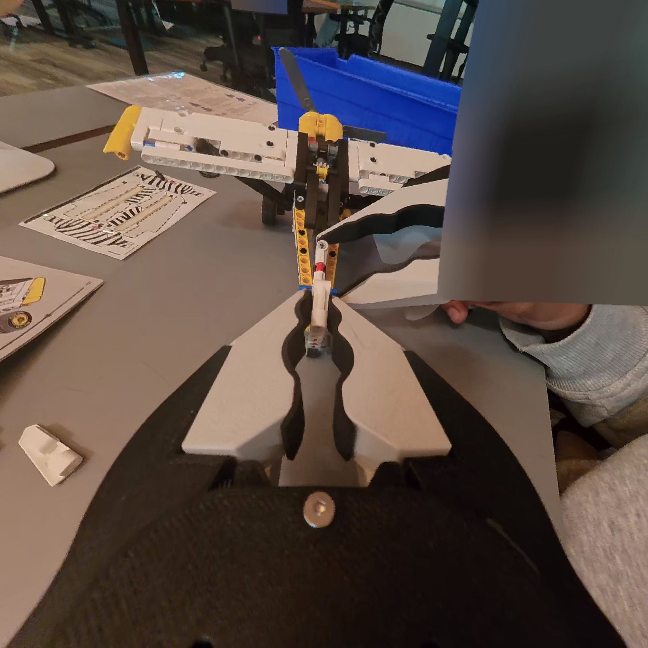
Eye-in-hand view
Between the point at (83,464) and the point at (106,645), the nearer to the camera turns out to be the point at (106,645).
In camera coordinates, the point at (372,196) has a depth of 22.1 cm.
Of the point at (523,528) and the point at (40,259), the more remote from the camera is the point at (40,259).
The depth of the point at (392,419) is 7.1 cm.
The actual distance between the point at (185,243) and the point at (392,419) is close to 26.1 cm.
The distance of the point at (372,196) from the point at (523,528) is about 22.1 cm.
